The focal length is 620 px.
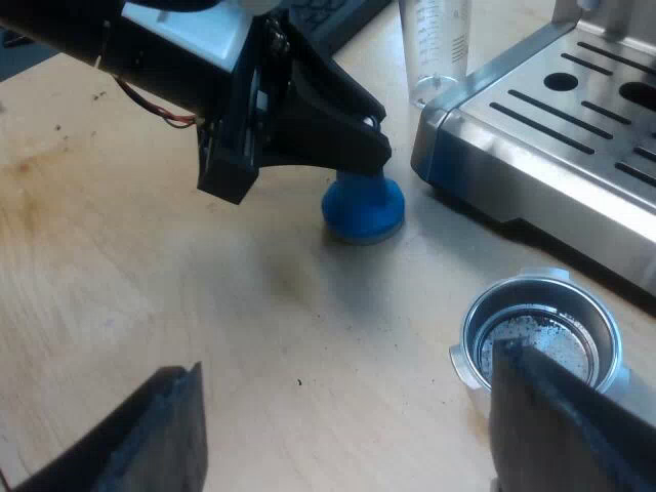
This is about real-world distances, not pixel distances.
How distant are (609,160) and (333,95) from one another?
143mm

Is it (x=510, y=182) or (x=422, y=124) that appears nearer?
(x=510, y=182)

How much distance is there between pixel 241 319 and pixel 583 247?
18.6cm

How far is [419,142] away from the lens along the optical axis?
0.370 m

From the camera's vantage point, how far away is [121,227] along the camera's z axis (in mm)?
421

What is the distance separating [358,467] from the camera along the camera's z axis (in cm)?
28.9

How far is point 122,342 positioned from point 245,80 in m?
0.167

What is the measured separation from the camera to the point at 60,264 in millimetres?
405

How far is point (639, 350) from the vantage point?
1.010 ft

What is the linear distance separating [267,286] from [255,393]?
70 millimetres

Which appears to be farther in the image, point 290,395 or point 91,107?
point 91,107

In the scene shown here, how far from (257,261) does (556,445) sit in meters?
0.303

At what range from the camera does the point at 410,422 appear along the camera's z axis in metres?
0.299

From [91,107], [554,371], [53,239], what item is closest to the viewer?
[554,371]

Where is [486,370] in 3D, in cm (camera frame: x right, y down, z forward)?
(6.2, 4.7, 26.1)

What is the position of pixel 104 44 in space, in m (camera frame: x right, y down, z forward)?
(-0.096, -0.087, 0.259)

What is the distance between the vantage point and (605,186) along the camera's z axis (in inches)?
12.06

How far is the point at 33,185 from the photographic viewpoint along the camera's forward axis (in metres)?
0.466

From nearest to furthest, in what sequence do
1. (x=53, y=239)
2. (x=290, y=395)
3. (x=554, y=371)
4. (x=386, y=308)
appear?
(x=554, y=371), (x=290, y=395), (x=386, y=308), (x=53, y=239)

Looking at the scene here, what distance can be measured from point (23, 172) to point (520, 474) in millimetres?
469

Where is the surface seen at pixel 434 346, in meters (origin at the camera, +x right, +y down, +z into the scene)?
(0.050, 0.046, 0.325)

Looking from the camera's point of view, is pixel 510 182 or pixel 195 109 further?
pixel 510 182

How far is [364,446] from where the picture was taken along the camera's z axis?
29.5cm
